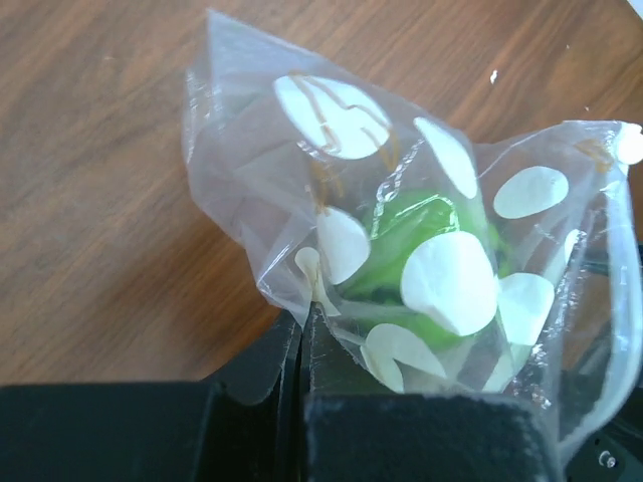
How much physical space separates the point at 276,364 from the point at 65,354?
16.2 centimetres

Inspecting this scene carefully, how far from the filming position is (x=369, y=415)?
3.2 cm

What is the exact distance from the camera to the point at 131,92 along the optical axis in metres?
0.185

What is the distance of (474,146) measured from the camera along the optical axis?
10.04 inches

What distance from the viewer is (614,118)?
295mm

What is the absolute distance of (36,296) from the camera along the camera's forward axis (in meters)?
0.185

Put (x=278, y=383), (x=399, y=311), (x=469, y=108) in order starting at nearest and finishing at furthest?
(x=278, y=383)
(x=399, y=311)
(x=469, y=108)

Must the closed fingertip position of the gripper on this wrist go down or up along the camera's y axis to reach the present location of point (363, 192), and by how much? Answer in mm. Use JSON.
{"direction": "up", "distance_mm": 44}

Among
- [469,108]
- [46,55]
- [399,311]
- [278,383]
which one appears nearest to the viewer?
[278,383]

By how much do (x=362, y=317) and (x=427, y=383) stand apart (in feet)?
0.108

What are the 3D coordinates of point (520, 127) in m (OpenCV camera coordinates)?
(0.132, -0.080, 0.267)

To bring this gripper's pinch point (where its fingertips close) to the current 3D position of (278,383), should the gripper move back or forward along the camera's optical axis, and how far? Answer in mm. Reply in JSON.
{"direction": "back", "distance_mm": 72}

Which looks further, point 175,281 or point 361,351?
point 175,281

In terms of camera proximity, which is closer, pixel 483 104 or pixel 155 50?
pixel 155 50

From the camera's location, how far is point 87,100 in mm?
180

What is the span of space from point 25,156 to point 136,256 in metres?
0.065

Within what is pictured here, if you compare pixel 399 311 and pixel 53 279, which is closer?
pixel 399 311

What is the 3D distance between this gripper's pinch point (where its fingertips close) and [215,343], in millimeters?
94

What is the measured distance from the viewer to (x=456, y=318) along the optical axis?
0.436ft

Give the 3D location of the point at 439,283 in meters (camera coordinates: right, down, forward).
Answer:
(0.038, 0.013, 0.134)

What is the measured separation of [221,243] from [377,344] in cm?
10.9

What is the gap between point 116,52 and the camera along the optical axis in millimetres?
181

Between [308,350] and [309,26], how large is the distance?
0.599 ft

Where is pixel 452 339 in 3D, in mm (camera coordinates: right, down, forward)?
(43, 33, 136)

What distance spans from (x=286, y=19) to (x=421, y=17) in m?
0.083

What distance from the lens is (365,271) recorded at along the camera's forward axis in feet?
0.458

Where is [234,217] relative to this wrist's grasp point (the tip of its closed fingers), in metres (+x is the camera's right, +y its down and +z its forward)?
(-0.038, -0.038, 0.047)
